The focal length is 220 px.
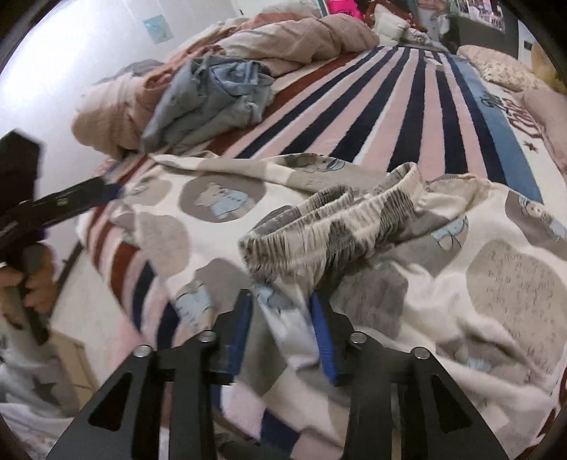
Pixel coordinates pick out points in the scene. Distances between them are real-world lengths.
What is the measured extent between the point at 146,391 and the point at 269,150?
30.1cm

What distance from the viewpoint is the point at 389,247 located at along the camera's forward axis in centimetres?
12.5

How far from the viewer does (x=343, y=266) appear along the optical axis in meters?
0.13

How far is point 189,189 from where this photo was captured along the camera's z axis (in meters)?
0.27

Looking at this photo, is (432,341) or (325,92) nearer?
(432,341)

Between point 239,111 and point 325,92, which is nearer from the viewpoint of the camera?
point 239,111

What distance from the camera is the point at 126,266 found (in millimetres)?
253

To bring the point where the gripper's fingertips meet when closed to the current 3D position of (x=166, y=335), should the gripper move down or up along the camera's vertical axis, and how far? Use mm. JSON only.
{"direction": "down", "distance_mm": 55}

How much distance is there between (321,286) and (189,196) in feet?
0.70

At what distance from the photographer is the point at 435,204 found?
12.4 cm

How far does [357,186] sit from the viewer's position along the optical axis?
0.645 feet

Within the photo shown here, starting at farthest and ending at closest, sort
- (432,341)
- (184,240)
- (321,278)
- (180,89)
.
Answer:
1. (180,89)
2. (184,240)
3. (321,278)
4. (432,341)

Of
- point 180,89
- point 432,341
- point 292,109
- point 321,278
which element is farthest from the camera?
point 292,109

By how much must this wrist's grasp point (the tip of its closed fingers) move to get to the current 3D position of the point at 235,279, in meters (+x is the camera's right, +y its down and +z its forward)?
(-0.035, -0.006, 0.038)

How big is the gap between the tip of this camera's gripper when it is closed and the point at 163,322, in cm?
13.5

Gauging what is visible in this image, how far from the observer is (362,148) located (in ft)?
0.78

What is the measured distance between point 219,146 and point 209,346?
0.35 metres

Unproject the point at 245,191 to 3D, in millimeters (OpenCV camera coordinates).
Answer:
(-36, -55, 237)

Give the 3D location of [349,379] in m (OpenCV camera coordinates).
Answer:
(0.023, 0.045, 0.057)

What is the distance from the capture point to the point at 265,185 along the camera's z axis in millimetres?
232

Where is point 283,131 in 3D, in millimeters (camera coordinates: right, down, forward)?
(8, -173, 316)

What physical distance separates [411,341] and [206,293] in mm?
148

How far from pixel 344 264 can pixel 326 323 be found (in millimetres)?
50

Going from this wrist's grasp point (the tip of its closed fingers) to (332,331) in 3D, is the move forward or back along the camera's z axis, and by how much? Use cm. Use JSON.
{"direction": "back", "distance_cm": 5.0}

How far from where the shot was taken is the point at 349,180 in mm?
203

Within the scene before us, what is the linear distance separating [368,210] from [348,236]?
0.071ft
